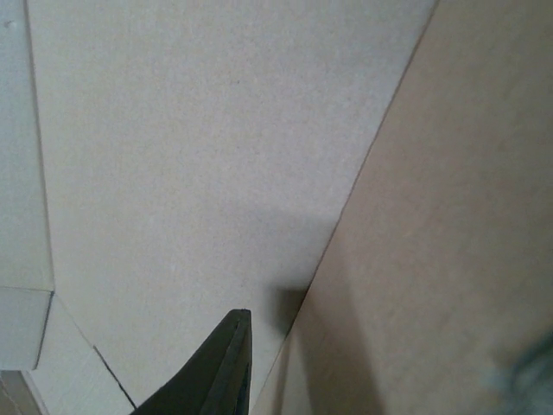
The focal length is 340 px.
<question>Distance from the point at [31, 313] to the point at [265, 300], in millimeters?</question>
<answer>Around 250 millimeters.</answer>
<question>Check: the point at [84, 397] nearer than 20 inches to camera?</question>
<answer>Yes.</answer>
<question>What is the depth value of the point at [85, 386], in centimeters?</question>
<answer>Around 22.3 centimeters.</answer>
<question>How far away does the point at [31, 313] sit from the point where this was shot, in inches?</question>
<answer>Around 10.5 inches.</answer>
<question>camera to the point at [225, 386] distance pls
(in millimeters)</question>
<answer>Around 62 millimeters.</answer>
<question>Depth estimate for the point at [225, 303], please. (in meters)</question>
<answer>Around 0.127 meters.</answer>
